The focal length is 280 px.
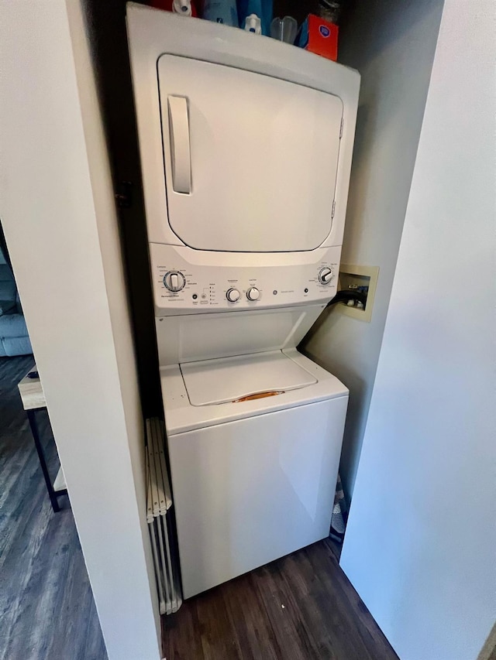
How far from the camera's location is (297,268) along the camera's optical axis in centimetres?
107

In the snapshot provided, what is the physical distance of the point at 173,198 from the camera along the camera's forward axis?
0.85 meters

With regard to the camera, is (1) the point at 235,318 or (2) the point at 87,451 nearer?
(2) the point at 87,451

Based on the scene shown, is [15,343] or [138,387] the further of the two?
[15,343]

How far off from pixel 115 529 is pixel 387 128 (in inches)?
62.1

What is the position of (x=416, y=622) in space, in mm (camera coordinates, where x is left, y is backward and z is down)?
(-569, -953, 989)

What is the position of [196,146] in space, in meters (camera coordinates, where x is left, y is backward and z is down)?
(0.15, -0.83, -0.54)

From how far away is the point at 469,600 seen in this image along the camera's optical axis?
771 millimetres

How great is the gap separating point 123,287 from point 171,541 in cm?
115

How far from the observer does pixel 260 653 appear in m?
1.07

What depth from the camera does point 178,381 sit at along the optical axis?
1137 mm

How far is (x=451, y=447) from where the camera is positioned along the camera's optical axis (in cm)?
78

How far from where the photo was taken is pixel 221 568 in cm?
119

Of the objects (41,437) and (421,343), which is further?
(41,437)

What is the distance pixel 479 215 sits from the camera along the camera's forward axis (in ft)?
2.19

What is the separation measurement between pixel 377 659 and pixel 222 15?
2.25 meters

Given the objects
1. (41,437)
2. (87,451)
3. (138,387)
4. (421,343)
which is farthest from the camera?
(41,437)

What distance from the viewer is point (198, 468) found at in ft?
3.20

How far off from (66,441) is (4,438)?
2.25 meters

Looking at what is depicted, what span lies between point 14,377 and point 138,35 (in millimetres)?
3561

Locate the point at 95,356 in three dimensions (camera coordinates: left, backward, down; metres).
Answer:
(0.30, -0.56, 0.05)

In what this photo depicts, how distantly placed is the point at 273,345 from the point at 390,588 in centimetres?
104

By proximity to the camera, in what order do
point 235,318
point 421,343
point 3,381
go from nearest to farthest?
point 421,343, point 235,318, point 3,381
